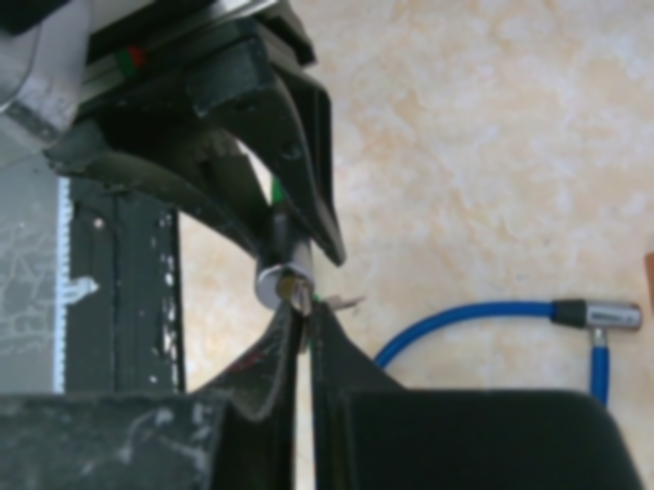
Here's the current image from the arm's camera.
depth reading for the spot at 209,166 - 17 cm.
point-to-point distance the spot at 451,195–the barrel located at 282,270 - 29 cm.
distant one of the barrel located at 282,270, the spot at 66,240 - The spot at 66,240.
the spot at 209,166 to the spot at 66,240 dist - 36 cm.
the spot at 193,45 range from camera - 11 cm.
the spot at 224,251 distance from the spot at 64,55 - 36 cm.
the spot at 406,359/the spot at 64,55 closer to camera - The spot at 64,55.
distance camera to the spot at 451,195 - 40 cm.
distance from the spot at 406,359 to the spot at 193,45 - 32 cm.
